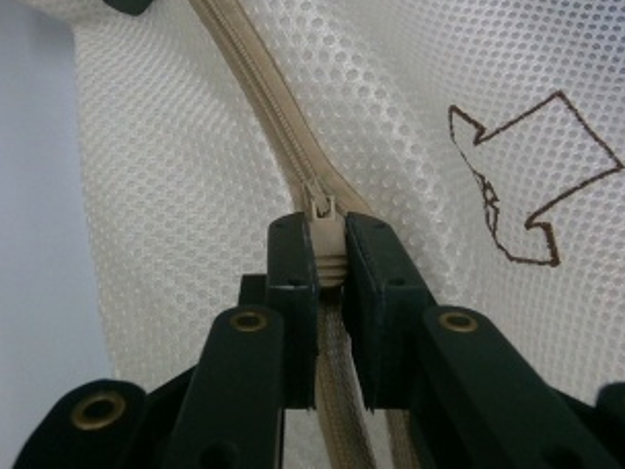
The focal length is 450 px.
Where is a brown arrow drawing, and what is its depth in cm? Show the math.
Pixel: (533, 161)
Edge pixels: (481, 195), (607, 144)
Size in pixels = √((607 − 481)² + (195 − 144)²) = 136 px
Physical size ≈ 4.6 cm
Depth = focal length × physical size ÷ size in pixels = 450 × 4.6 ÷ 136 = 15.2 cm
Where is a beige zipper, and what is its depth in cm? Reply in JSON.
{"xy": [325, 196], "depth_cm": 9.8}
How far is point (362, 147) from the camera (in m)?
0.10
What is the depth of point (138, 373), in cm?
11.5
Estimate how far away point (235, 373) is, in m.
0.06
